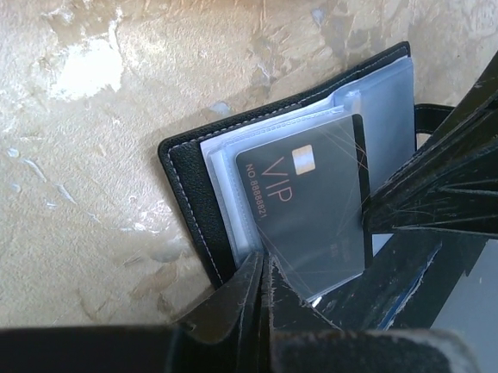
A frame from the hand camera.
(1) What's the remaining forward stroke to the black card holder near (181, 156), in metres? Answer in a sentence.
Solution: Only counting the approach direction, the black card holder near (181, 156) is forward of the fingertip plane by 0.012 metres.
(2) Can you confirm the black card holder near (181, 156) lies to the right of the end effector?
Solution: No.
